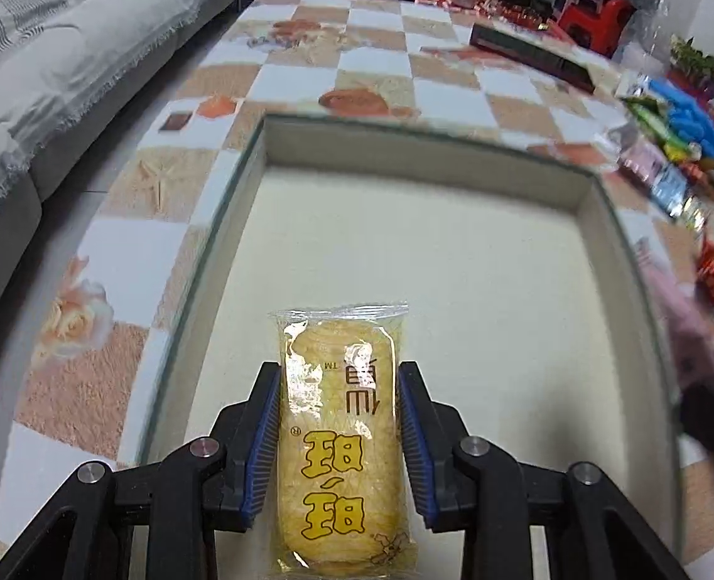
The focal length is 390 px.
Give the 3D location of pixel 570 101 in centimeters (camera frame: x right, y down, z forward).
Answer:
(22.5, -19.3, 32.1)

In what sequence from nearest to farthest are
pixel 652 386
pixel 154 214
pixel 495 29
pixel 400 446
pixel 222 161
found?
pixel 400 446 < pixel 652 386 < pixel 154 214 < pixel 222 161 < pixel 495 29

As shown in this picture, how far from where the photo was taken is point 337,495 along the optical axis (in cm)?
9.4

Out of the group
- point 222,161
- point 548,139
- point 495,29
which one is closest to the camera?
point 222,161

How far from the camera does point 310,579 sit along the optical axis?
86 millimetres

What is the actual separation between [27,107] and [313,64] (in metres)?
0.702

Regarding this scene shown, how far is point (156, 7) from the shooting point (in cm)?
82.7

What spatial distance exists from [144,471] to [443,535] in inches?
4.27

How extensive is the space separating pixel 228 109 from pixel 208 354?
0.186m

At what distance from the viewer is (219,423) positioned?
88 mm

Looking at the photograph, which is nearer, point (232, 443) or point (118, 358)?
point (232, 443)

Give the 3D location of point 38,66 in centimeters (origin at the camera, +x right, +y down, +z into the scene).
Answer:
(-71.2, -50.0, 53.1)

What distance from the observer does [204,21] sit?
3.951 ft

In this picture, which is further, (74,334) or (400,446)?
(74,334)

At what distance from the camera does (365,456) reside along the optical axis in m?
0.100

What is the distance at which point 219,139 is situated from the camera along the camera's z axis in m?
0.227

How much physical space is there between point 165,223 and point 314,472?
155 millimetres

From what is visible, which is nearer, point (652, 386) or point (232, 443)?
point (232, 443)

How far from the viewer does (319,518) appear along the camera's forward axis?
0.090 meters

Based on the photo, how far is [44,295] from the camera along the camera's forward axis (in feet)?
2.279

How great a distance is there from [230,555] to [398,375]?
92 millimetres

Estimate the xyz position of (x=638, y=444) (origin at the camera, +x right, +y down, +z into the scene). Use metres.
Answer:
(0.135, 0.074, 0.137)

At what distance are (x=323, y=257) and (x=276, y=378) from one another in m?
0.088
